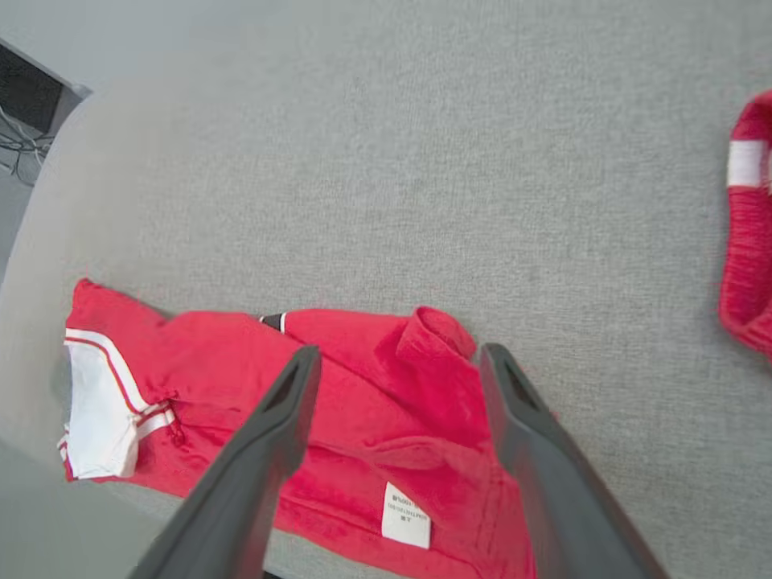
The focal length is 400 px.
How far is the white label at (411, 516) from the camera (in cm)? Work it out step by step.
Actual size: about 2.3 cm
Opposite edges: (383, 513), (429, 518)
Size in the image = sqrt((429 - 383)^2 + (518 - 513)^2) = 46 px
Distance = focal length * actual size / size in the image = 400 * 2.3 / 46 = 20.0 cm
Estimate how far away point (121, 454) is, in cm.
26.6
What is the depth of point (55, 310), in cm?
40.8
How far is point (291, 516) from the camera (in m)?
0.21
